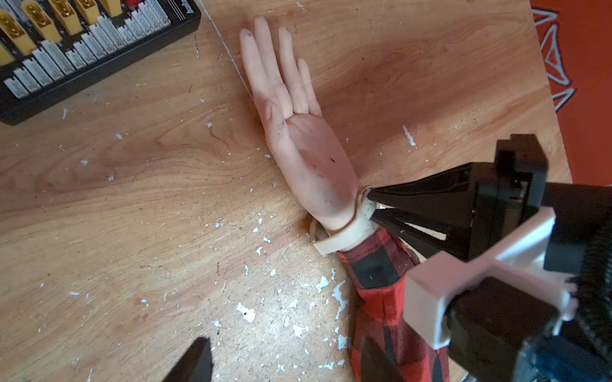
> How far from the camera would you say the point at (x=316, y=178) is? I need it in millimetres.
229
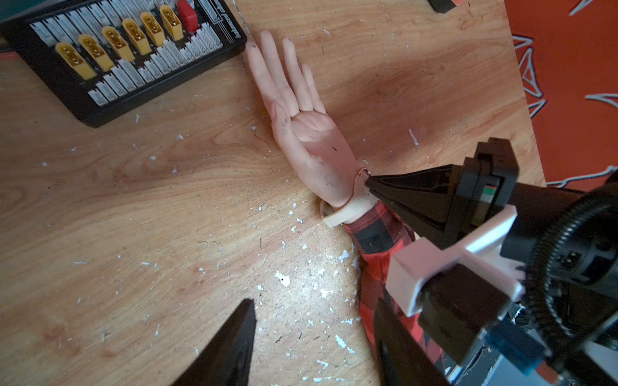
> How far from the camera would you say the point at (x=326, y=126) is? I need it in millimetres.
230
